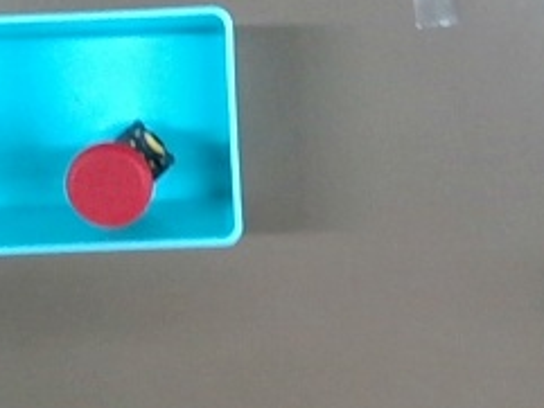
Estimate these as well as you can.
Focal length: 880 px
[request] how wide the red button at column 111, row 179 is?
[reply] 3.8 centimetres
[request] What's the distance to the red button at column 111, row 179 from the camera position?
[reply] 38.7 centimetres
